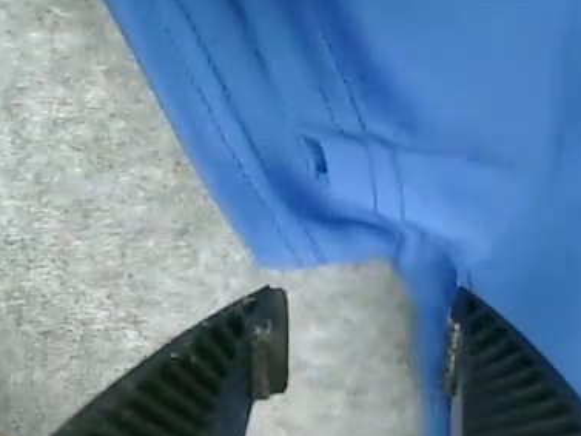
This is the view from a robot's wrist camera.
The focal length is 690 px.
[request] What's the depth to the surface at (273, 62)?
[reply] 175 millimeters.
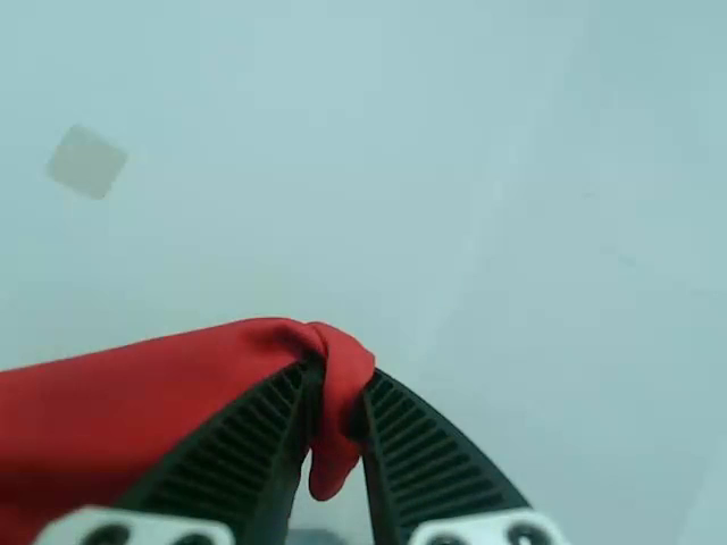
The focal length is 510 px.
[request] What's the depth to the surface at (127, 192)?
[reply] 537 millimeters.
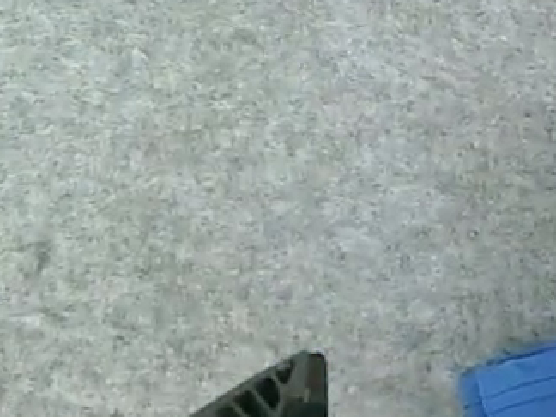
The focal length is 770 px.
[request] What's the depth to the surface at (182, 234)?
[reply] 347 millimeters.
